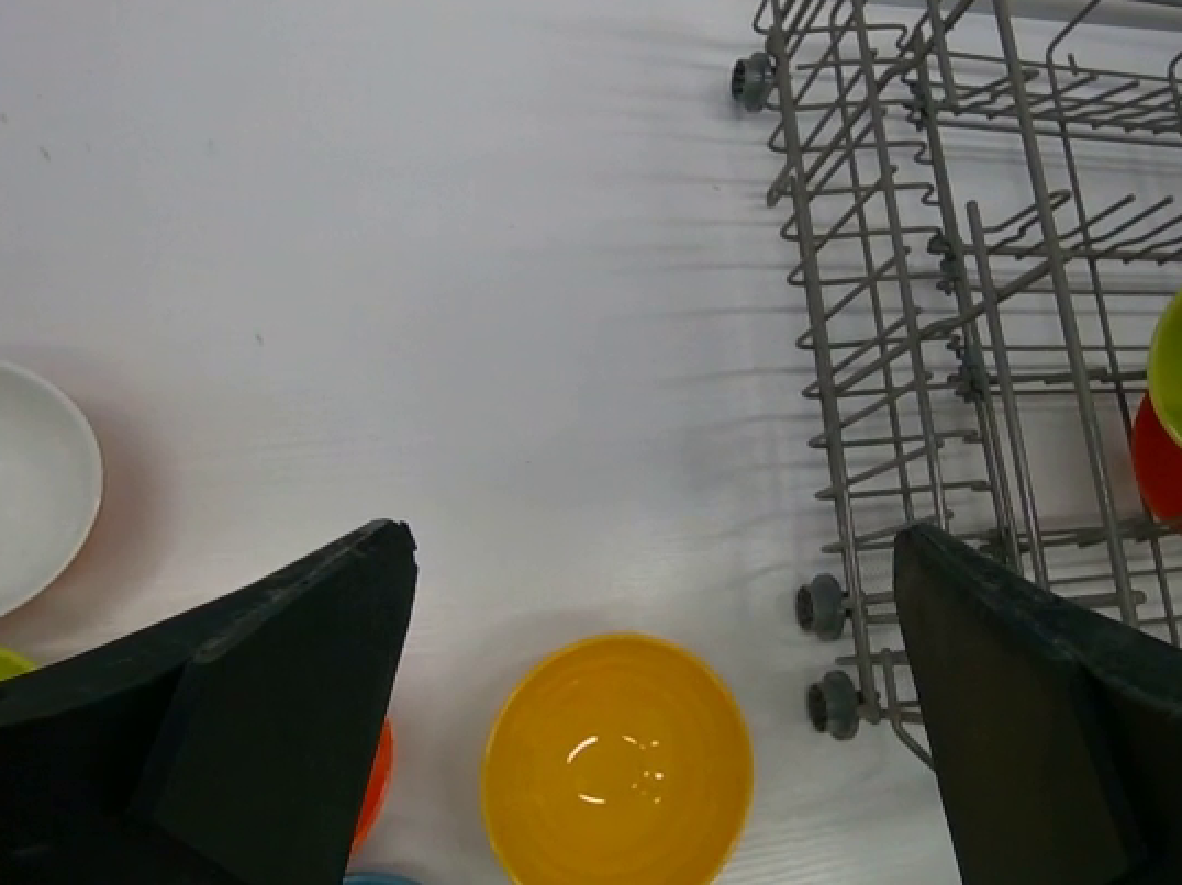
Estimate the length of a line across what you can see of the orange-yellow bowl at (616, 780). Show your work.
Actual size: about 12.6 cm
Edge pixels: (480, 780), (752, 780)
Size in pixels = 752 - 480 = 272 px
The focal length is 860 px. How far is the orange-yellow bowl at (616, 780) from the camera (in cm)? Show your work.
Depth = focal length * actual size / size in pixels = 860 * 12.6 / 272 = 39.8 cm
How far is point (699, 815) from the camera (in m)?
0.411
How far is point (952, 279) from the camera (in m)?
0.534
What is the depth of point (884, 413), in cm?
50.9
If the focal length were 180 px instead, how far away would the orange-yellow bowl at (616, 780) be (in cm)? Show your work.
Depth = focal length * actual size / size in pixels = 180 * 12.6 / 272 = 8.3 cm
